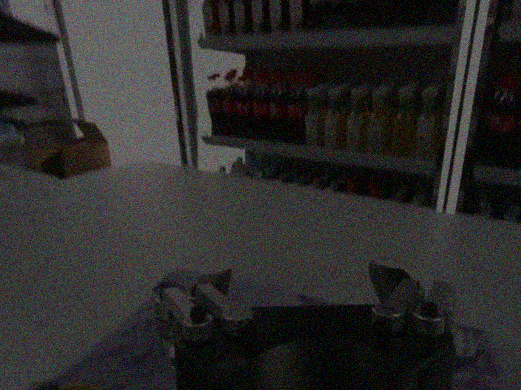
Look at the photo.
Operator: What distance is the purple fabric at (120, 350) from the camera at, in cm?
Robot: 27.5
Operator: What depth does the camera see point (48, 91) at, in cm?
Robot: 291.4
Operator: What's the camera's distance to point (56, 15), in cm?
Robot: 268.0
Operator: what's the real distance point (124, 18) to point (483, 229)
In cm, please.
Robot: 250.7
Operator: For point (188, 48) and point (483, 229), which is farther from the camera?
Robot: point (188, 48)
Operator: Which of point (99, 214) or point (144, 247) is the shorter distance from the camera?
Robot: point (144, 247)
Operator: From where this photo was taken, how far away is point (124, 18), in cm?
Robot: 231.3
